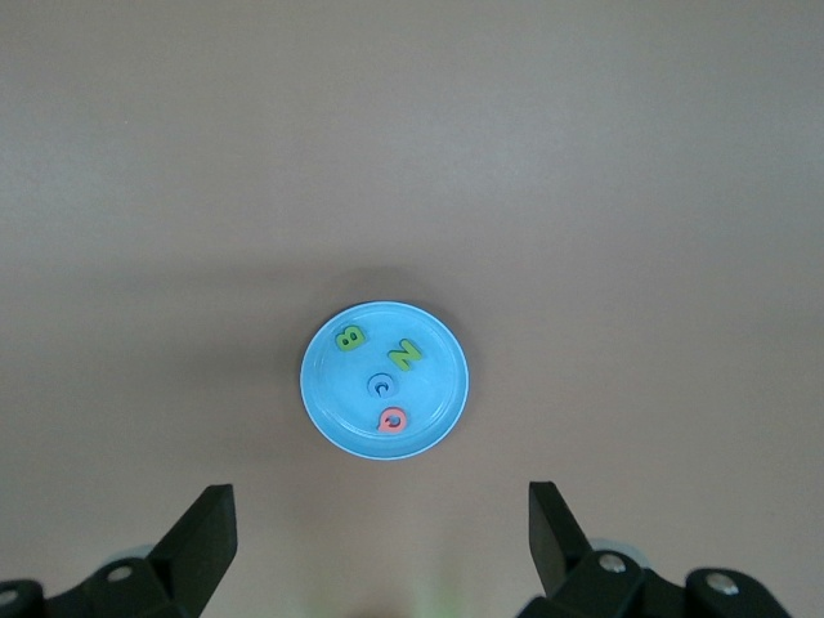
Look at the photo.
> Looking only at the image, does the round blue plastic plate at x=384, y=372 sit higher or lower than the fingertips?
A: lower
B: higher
B
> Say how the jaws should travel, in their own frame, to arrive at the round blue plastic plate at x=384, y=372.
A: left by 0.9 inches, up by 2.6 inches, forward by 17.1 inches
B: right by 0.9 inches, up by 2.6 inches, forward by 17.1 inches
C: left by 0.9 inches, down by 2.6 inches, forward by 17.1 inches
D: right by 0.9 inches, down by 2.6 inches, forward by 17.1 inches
C
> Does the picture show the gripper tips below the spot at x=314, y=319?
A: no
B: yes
B
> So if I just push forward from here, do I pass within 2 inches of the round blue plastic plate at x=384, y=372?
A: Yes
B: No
B
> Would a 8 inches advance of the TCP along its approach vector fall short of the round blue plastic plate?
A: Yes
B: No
A
